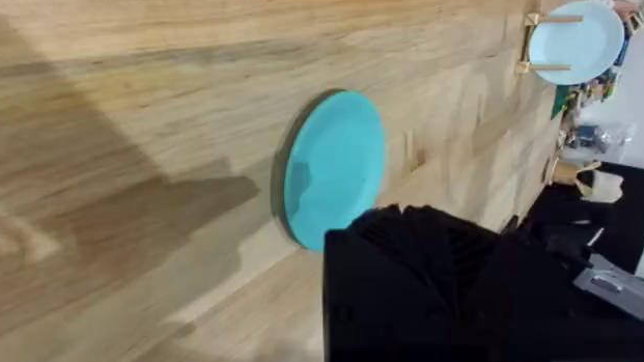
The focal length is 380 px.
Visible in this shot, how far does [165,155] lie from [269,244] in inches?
3.70

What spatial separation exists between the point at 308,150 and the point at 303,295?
0.370 feet

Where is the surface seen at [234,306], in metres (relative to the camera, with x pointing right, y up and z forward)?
(-0.053, -0.076, 0.227)

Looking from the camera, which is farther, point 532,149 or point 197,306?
point 532,149

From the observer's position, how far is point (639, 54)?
7.623 ft

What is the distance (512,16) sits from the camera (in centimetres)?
52.1

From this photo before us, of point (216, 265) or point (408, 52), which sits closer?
point (216, 265)

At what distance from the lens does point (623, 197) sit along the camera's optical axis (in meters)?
2.184

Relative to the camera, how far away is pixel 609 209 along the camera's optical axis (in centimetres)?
176.8

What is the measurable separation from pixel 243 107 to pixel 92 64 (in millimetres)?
73

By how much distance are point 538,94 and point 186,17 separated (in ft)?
2.634

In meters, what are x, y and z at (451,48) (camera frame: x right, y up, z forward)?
(0.132, 0.135, 0.389)

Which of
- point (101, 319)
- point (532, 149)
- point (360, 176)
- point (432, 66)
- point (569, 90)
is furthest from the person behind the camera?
point (569, 90)

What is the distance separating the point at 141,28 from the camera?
0.150m

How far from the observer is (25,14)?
4.76 inches

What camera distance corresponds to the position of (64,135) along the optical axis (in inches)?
5.40

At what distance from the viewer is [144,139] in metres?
0.161

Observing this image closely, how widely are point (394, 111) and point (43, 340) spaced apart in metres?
0.278

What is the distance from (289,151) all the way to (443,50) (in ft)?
0.742

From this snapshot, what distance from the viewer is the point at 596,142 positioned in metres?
2.360

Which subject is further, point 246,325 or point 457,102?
point 457,102

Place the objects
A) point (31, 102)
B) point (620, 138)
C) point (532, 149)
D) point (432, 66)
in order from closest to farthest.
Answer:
1. point (31, 102)
2. point (432, 66)
3. point (532, 149)
4. point (620, 138)

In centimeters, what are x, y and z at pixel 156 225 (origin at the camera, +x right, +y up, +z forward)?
(-7.7, -2.1, 17.4)
